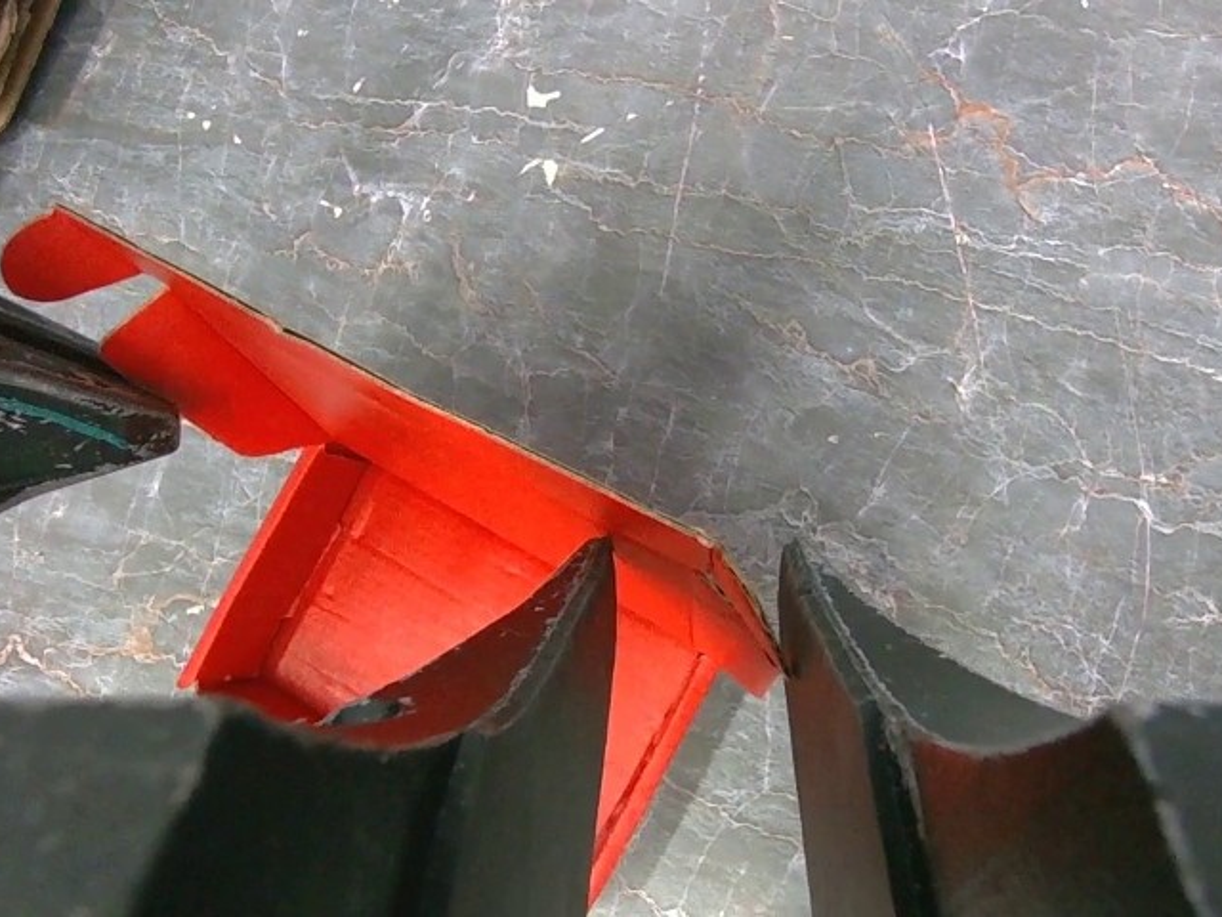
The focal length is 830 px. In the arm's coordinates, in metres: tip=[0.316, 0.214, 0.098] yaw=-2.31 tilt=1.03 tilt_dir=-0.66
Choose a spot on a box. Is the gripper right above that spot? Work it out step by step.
Box: at (424, 520)
Going straight down, the gripper lands at: (740, 562)
Gap right in the picture ≈ -0.095 m
Gap up in the picture ≈ 0.014 m
Picture right, in the arm's axes = (cos(yaw), sin(yaw)) = (cos(-2.31), sin(-2.31)) = (-0.674, -0.739)
Picture up, in the arm's axes = (-sin(yaw), cos(yaw)) = (0.739, -0.674)
Move = gap right * picture right + gap up * picture up = -0.095 * (-0.674, -0.739) + 0.014 * (0.739, -0.674) = (0.074, 0.061) m
Target = tip + move = (0.316, 0.214) + (0.074, 0.061) = (0.390, 0.275) m
Length of the move = sqrt(0.074^2 + 0.061^2) = 0.096 m
Lined up (within 0.02 m)? 0.096 >= 0.02, so no
